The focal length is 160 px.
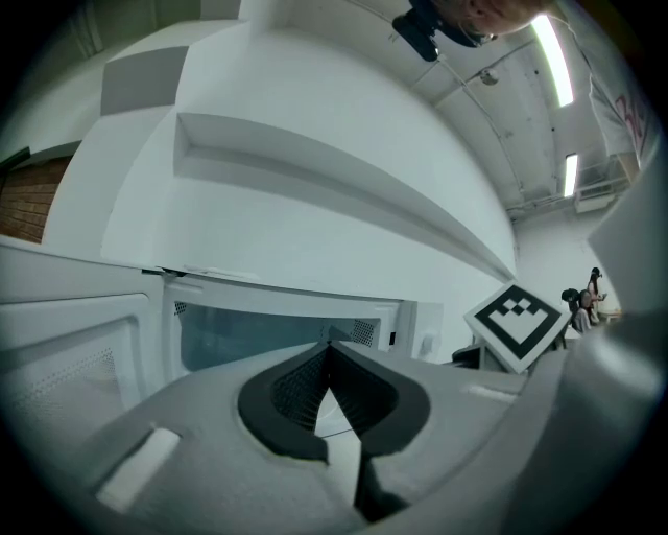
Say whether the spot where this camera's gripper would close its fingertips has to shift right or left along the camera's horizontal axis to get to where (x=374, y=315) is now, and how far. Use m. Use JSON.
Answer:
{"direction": "right", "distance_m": 0.058}

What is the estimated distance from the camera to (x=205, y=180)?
0.43 metres

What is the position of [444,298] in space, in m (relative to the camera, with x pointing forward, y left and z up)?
(0.916, -0.754, -0.227)

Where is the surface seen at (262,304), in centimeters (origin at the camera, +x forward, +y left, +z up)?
(16.7, 7.8, -4.5)

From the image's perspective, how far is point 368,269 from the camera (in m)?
0.67

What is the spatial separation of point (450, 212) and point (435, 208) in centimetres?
12.0

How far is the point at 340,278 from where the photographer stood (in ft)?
1.99

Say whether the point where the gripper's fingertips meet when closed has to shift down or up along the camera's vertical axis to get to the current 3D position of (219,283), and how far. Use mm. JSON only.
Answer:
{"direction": "up", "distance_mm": 33}

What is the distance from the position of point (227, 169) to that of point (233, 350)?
1.965ft

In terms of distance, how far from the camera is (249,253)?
0.48m

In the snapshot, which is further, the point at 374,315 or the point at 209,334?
the point at 209,334

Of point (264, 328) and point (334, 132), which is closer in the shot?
point (264, 328)

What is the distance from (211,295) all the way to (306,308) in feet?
0.36

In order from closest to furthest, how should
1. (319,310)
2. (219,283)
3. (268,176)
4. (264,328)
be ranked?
(219,283) < (319,310) < (264,328) < (268,176)

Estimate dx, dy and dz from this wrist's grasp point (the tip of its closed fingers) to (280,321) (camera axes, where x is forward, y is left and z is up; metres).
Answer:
(0.303, 0.152, -0.105)

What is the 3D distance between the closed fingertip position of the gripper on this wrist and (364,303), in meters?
0.12

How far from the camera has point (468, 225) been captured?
0.86m

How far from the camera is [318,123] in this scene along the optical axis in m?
0.45

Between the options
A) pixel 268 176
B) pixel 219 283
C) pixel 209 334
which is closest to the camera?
pixel 219 283

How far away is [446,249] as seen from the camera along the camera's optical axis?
0.98 metres

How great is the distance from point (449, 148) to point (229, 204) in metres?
1.62

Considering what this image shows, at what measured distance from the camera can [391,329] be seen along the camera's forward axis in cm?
24.8

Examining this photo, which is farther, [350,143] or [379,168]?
[379,168]

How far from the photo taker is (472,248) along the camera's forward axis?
3.801 ft

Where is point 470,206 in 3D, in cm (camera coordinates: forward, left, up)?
(94.2, -106.5, 44.9)

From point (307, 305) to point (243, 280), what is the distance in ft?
0.26

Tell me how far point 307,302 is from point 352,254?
0.47m
